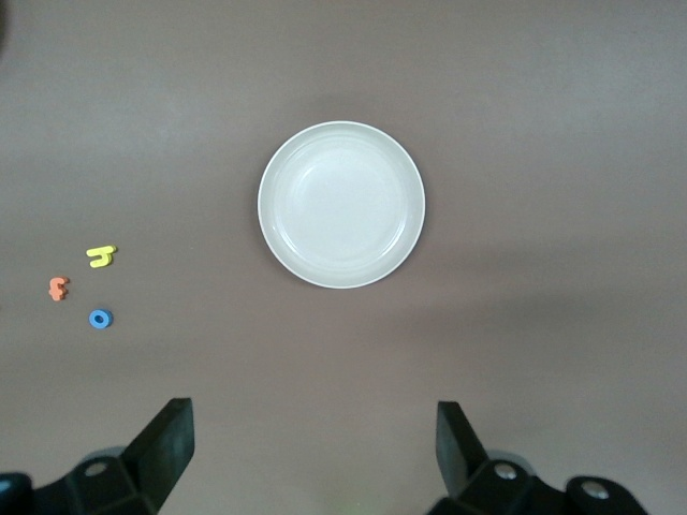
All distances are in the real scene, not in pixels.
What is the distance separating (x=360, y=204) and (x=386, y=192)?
36 mm

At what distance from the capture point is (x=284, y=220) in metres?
0.510

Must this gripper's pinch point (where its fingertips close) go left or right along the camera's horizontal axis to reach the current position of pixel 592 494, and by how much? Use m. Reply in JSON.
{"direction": "right", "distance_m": 0.067}

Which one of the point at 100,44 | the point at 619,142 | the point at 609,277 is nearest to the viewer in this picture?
the point at 100,44

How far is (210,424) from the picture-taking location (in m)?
0.573

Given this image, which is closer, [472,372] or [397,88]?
[397,88]

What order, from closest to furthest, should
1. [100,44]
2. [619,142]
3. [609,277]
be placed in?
[100,44] < [619,142] < [609,277]

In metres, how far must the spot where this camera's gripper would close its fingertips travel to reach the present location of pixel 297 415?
0.442

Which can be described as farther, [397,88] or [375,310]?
[375,310]

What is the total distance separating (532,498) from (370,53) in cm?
48.7

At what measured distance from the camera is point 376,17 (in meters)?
0.476

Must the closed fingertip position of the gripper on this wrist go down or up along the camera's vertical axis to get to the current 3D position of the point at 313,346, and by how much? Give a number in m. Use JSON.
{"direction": "down", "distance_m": 0.056}

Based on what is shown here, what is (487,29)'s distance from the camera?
0.482 meters

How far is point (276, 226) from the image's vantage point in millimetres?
509

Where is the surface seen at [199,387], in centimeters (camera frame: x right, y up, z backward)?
(-20.0, -17.5, -56.2)

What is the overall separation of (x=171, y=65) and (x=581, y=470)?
775 millimetres

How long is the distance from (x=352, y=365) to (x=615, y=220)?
0.390 m

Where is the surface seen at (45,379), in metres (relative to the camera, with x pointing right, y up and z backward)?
(-0.405, -0.162, -0.553)

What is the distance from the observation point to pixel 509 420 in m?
0.582

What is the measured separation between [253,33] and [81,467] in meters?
0.487

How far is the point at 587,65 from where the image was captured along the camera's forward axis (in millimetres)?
493

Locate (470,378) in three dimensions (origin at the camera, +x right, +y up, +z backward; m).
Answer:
(0.170, -0.163, -0.567)

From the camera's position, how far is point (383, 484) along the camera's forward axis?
599 mm

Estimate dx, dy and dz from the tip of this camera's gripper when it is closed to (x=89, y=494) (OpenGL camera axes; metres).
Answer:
(-0.050, 0.004, 0.067)

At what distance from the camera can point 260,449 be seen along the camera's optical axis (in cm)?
58.3

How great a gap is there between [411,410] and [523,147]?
1.234ft
